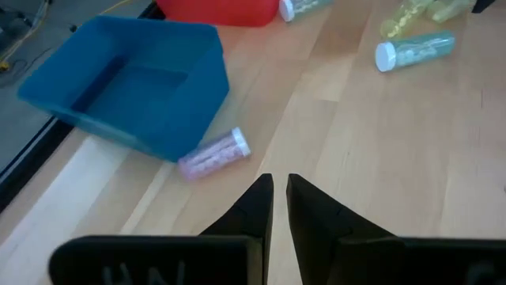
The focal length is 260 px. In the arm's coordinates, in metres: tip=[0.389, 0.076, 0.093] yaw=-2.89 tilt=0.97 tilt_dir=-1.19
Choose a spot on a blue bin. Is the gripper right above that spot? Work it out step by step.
Blue bin: pixel (126, 87)
Spot straight below the gripper: (293, 245)
Error right in the image ≈ -0.193 m
Error up in the image ≈ 0.195 m
Image right, in the arm's axes = (cos(yaw), sin(yaw)) = (cos(-2.89), sin(-2.89)) = (-0.969, -0.249)
Image up, in the arm's axes = (-sin(yaw), cos(yaw)) = (0.249, -0.969)
Move = error right · image right + error up · image up = -0.193 · (-0.969, -0.249) + 0.195 · (0.249, -0.969) = (0.236, -0.141) m
Target = tip + move = (0.389, 0.076) + (0.236, -0.141) = (0.625, -0.065) m
Length of the move = √(0.236² + (-0.141)²) = 0.275 m
Lined up (within 0.02 m)? 0.275 ≥ 0.02, so no
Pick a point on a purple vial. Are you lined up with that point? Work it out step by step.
Purple vial: pixel (213, 153)
Spot straight below the gripper: (293, 245)
Error right in the image ≈ -0.062 m
Error up in the image ≈ 0.074 m
Image right, in the arm's axes = (cos(yaw), sin(yaw)) = (cos(-2.89), sin(-2.89)) = (-0.969, -0.249)
Image up, in the arm's axes = (-sin(yaw), cos(yaw)) = (0.249, -0.969)
Move = error right · image right + error up · image up = -0.062 · (-0.969, -0.249) + 0.074 · (0.249, -0.969) = (0.079, -0.056) m
Target = tip + move = (0.389, 0.076) + (0.079, -0.056) = (0.468, 0.020) m
Length of the move = √(0.079² + (-0.056)²) = 0.097 m
Lined up (within 0.02 m)? 0.097 ≥ 0.02, so no
